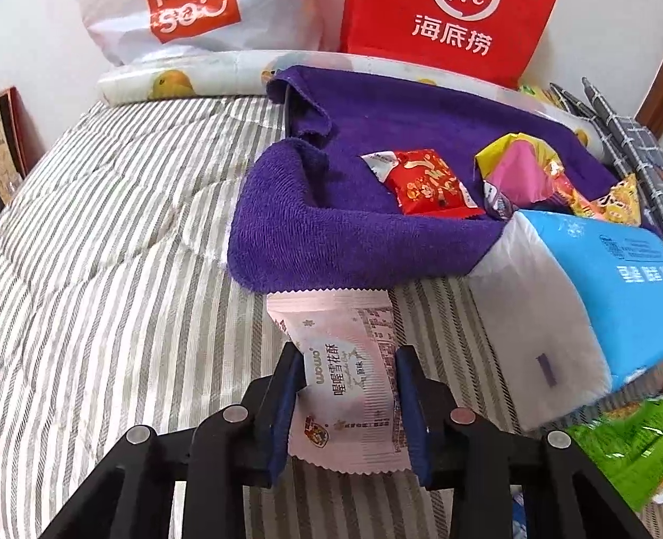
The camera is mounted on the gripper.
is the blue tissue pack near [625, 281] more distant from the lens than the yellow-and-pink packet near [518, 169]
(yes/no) no
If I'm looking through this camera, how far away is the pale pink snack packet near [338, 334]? 12.1 centimeters
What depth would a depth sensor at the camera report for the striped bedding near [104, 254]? 14.7 centimeters
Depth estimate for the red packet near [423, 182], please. 17.3 centimeters
